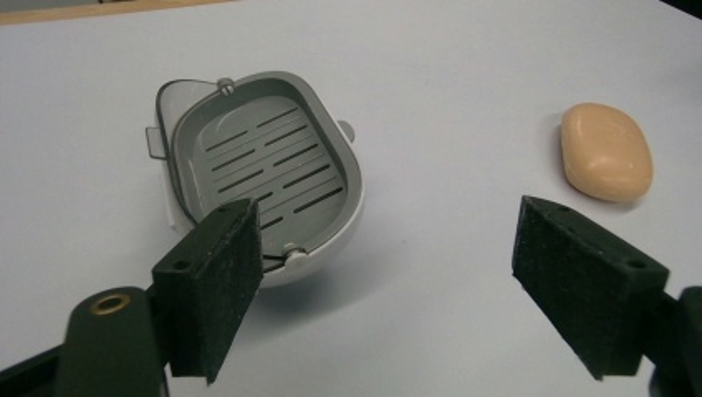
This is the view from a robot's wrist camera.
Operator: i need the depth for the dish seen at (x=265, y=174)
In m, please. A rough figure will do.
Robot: 0.18 m
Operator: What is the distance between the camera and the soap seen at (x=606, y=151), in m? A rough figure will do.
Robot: 0.23 m
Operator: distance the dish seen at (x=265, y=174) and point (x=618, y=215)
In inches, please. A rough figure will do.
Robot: 9 in
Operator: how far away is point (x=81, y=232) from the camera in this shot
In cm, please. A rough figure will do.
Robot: 19 cm
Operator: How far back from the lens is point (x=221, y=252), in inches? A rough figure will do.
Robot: 3 in
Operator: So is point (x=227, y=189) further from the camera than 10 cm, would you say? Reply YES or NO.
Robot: YES
